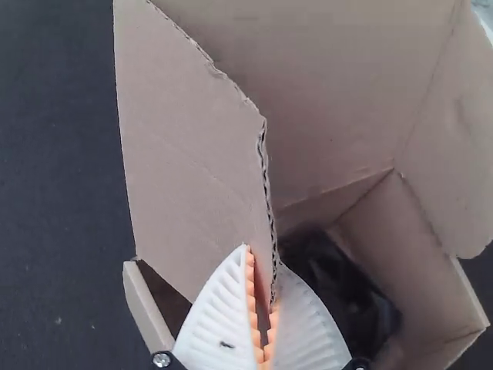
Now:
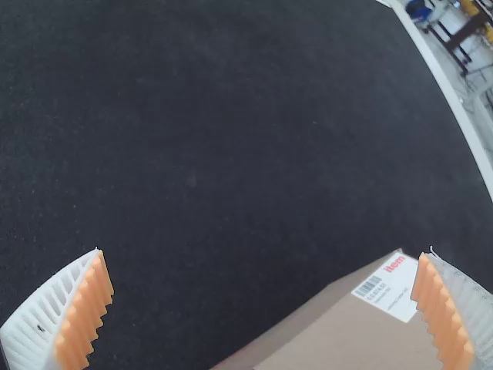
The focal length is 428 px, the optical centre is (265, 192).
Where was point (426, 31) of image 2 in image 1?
out of view
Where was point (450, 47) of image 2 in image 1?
out of view
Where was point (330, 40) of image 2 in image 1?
out of view
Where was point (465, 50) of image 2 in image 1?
out of view
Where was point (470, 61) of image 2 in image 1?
out of view
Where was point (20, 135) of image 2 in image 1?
out of view
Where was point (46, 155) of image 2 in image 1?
out of view
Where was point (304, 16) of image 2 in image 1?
out of view
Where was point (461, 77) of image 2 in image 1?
out of view
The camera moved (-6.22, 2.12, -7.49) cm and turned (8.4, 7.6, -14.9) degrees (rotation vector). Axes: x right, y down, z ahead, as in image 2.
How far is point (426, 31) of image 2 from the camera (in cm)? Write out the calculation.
Same point in image 1: out of view, so can't triangulate
Depth ~ 360.7 cm
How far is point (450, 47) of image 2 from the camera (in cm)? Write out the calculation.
Same point in image 1: out of view, so can't triangulate
Depth ~ 359.8 cm
